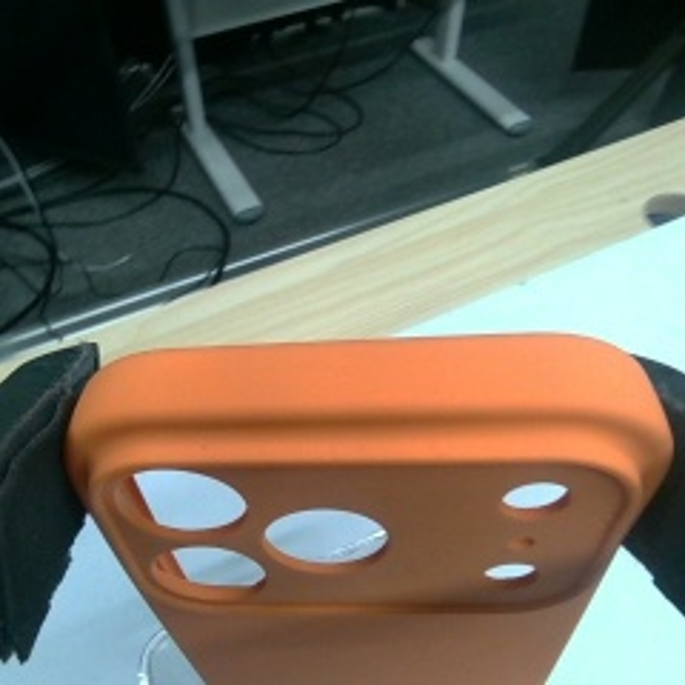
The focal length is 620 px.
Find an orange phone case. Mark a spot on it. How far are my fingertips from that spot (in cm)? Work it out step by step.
Where the fingertips would meet: at (338, 383), depth ≈ 11.4 cm
Orange phone case: at (483, 440), depth ≈ 6.8 cm
Forward = object depth - fingertip depth = 6.8 - 11.4 = -4.6 cm
Right of the fingertips ≈ 1.2 cm
Down from the fingertips ≈ 0.3 cm
Total distance = √(forward² + right² + down²) = √((-4.6)² + 1.2² + 0.3²) = 4.8 cm
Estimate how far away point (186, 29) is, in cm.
142.7
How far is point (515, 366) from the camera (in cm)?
7.1
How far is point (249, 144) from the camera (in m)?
1.609
